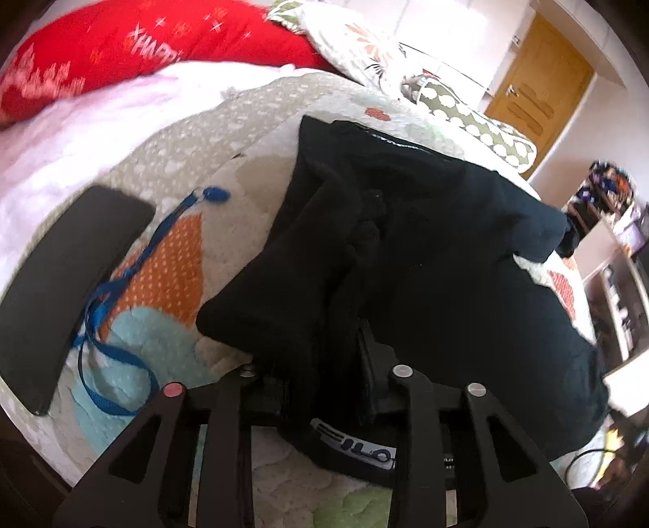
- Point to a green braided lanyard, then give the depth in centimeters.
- No green braided lanyard in view, so I can't say.
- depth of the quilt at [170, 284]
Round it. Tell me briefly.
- Around 12 cm.
